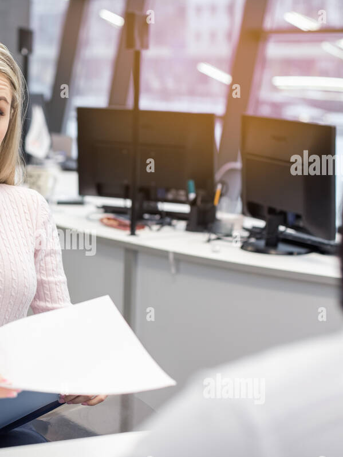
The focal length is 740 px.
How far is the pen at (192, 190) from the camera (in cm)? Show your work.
Opposite edges: (189, 179), (192, 203)
True size across the line of sight ≈ 10.7 cm
Apparent size = √((192 - 189)² + (203 - 179)²) = 24 px
Depth = focal length × true size / apparent size = 740 × 10.7 / 24 = 329.9 cm
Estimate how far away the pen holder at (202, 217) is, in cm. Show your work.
Opposite edges: (188, 219), (215, 219)
True size across the line of sight ≈ 12.1 cm
Apparent size = 215 - 188 = 27 px
Depth = focal length × true size / apparent size = 740 × 12.1 / 27 = 331.6 cm
